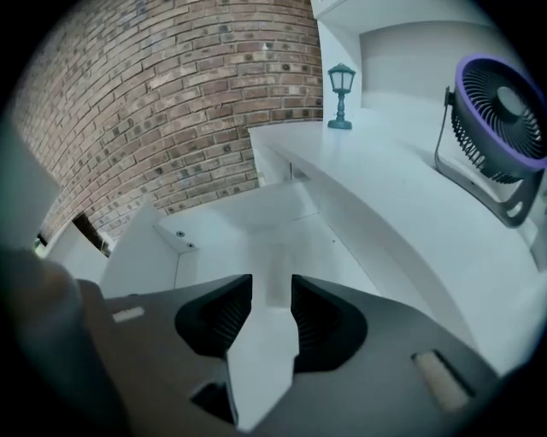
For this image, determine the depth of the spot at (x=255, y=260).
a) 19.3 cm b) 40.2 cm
a)
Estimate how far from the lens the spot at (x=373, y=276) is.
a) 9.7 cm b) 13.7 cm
b)
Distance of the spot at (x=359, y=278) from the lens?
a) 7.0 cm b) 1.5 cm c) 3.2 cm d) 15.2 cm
d)
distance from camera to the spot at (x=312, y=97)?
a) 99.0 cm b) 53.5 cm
b)
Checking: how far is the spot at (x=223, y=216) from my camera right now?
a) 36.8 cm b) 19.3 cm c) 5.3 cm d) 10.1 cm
b)
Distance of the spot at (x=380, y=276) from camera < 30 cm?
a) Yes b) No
a)
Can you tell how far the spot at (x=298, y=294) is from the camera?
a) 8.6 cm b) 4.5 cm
a)
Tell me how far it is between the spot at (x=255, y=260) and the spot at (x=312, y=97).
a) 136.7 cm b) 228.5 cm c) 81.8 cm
c)
